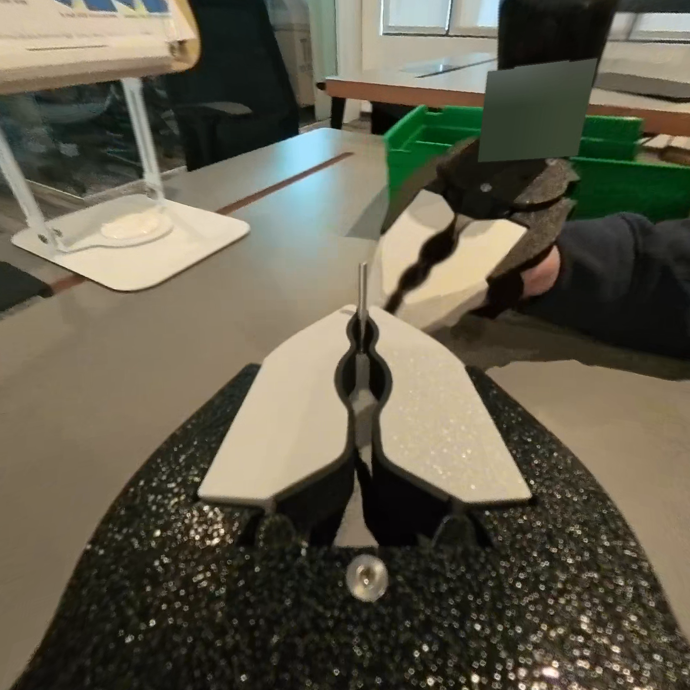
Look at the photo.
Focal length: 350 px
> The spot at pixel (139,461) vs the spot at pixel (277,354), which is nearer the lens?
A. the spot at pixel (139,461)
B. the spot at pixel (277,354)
B
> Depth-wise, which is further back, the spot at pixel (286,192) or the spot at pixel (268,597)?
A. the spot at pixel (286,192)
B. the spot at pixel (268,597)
A
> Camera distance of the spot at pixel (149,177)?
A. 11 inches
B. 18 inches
B
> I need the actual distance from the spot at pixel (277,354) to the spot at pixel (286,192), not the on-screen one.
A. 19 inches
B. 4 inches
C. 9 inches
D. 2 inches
A
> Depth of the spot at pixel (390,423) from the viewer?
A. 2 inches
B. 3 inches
B
